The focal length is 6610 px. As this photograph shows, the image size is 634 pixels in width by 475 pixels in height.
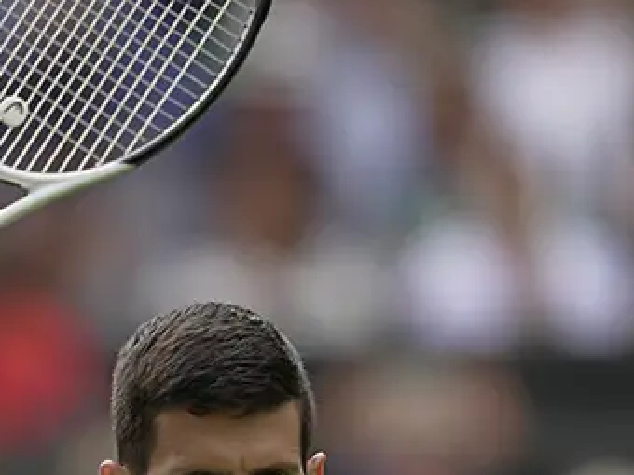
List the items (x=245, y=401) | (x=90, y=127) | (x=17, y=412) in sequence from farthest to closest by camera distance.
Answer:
(x=17, y=412)
(x=90, y=127)
(x=245, y=401)

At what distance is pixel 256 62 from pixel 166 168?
539 mm

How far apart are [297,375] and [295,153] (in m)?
11.5

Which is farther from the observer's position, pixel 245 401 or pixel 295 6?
pixel 295 6

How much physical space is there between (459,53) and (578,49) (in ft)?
1.20

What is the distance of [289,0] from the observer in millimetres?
19431

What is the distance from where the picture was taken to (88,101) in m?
8.00

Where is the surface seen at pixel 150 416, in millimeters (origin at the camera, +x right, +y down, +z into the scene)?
(-170, 182, 6719)

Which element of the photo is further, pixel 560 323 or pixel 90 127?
pixel 560 323

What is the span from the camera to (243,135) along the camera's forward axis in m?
18.3

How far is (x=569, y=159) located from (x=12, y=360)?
219 centimetres

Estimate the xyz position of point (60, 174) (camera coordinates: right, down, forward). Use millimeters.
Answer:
(-301, -74, 7742)

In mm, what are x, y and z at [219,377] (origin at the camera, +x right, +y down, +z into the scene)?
(-99, 141, 6655)

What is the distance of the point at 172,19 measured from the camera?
27.2 feet

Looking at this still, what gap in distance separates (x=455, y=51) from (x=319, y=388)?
112 inches

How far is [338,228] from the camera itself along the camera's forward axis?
18194mm

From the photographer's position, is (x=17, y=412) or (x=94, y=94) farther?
(x=17, y=412)

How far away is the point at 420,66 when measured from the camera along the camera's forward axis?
19203mm

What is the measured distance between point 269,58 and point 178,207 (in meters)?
0.77

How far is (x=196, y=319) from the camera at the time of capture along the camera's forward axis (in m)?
6.79

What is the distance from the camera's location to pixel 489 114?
62.8ft

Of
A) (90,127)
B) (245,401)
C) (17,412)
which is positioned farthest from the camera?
(17,412)

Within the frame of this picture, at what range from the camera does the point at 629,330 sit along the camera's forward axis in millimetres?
18649
